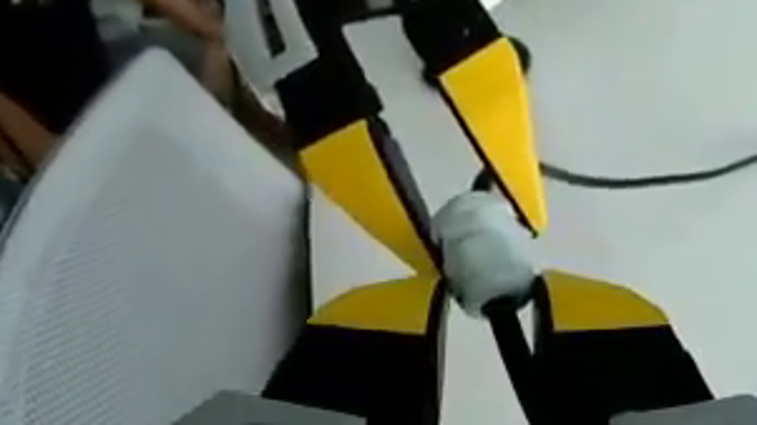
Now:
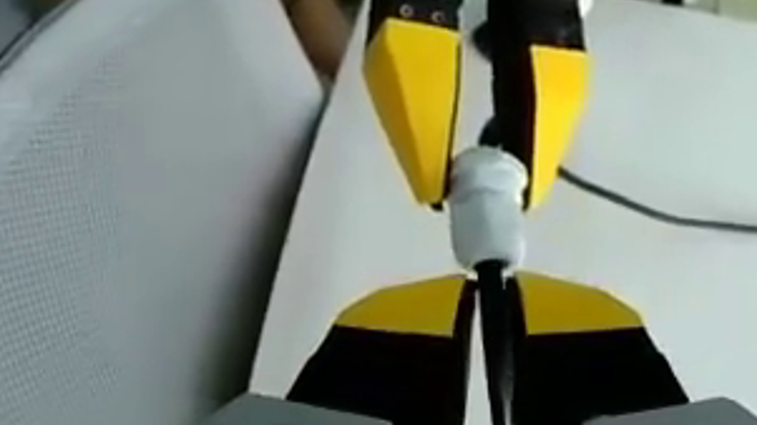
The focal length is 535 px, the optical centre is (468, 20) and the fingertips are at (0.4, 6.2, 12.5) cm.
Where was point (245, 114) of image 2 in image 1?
[233, 221]
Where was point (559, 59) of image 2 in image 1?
[469, 71]
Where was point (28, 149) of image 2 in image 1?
[44, 329]
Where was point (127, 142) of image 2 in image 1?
[130, 288]
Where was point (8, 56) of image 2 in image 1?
out of view
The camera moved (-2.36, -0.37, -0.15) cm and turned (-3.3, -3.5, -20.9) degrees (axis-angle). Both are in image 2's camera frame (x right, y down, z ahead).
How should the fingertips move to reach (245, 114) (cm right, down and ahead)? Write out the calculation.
In image 1: (233, 221)
Lens distortion: too large to triangulate
Depth by eye ~ 33.3 cm
Right of the camera ~ -15.0 cm
Down from the camera ~ 6.3 cm
From the fingertips = (right, down, depth) - fingertips = (-15.0, 6.3, 33.3) - (0.4, 6.2, 12.5) = (-15.4, 0.1, 20.8) cm
Between the fingers? no
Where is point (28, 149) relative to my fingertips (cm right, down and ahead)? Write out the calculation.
In image 1: (44, 329)
Lens distortion: too large to triangulate
Depth by eye ~ 17.9 cm
Right of the camera ~ -20.3 cm
Down from the camera ~ 5.9 cm
From the fingertips = (right, down, depth) - fingertips = (-20.3, 5.9, 17.9) - (0.4, 6.2, 12.5) = (-20.7, -0.3, 5.4) cm
Between the fingers? no
